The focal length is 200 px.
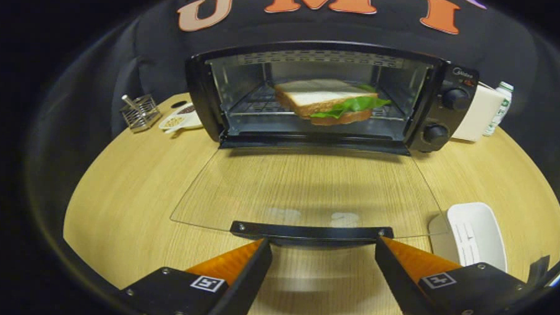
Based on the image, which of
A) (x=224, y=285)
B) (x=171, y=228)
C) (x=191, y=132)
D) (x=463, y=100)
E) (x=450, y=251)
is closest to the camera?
(x=224, y=285)

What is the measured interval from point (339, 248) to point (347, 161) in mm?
142

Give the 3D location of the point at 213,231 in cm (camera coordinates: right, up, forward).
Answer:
(-8.1, -9.5, 20.7)

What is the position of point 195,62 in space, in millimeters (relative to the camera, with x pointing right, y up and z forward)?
(-116, 138, 210)

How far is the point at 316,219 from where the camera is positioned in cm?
20.0

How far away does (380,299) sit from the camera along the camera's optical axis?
11.9 cm

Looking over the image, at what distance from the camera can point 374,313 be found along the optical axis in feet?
0.35

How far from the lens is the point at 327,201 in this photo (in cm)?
21.9

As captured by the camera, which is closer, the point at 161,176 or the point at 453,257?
the point at 453,257

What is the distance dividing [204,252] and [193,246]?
0.059ft

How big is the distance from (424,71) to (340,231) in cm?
23.4

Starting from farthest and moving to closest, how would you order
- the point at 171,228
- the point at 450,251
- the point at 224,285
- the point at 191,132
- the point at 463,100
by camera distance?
the point at 191,132, the point at 171,228, the point at 463,100, the point at 450,251, the point at 224,285

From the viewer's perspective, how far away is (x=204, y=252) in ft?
0.62

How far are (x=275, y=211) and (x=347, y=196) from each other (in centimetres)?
8.7

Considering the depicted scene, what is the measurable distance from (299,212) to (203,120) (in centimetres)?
20.5

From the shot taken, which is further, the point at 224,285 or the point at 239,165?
the point at 239,165

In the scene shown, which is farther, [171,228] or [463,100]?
[171,228]

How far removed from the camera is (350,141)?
0.27 meters

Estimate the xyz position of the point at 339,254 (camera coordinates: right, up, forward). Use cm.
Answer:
(5.4, -10.8, 16.5)

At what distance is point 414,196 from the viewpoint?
0.21 m

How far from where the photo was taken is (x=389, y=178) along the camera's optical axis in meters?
0.23

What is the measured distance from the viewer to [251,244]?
14.1 centimetres

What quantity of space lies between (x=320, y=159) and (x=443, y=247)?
0.20m
